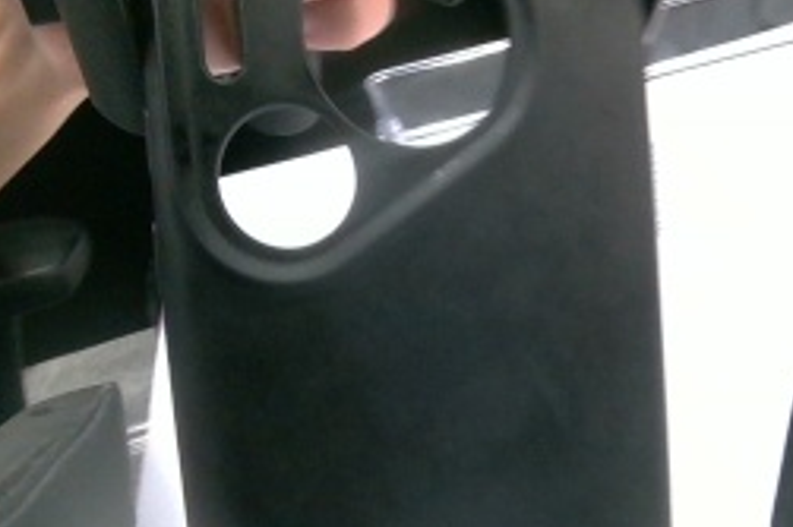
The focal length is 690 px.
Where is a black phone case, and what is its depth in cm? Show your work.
Position in the image: (418, 361)
Edges: (172, 378), (658, 353)
Size in the image = sqrt((658 - 172)**2 + (378 - 353)**2) = 487 px
Real size ~ 6.2 cm
Distance from the camera = focal length * real size / size in the image = 690 * 6.2 / 487 = 8.8 cm
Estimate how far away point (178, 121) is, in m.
0.072
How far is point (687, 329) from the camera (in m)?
0.252
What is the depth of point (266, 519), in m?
0.082
